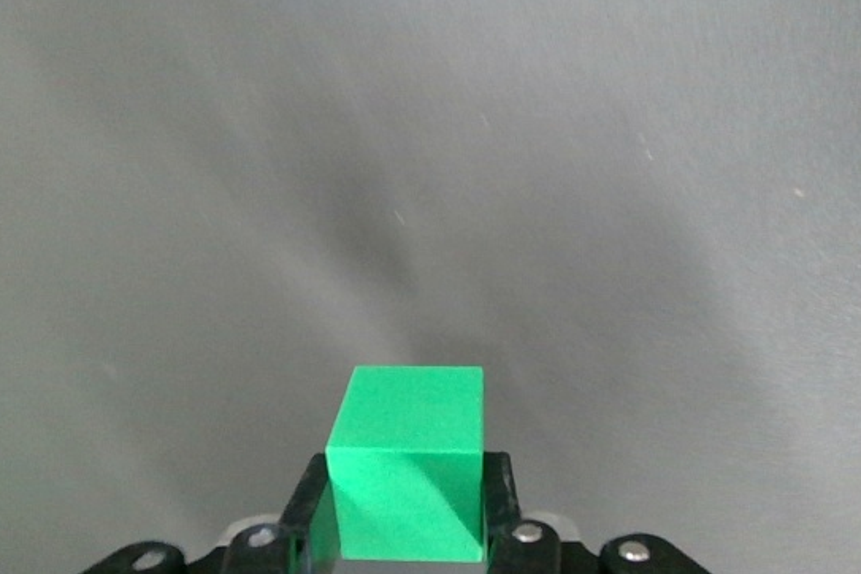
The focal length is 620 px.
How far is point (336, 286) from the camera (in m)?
0.23
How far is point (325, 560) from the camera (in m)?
0.14
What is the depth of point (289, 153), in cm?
22.0
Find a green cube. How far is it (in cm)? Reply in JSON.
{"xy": [405, 451], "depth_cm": 13.8}
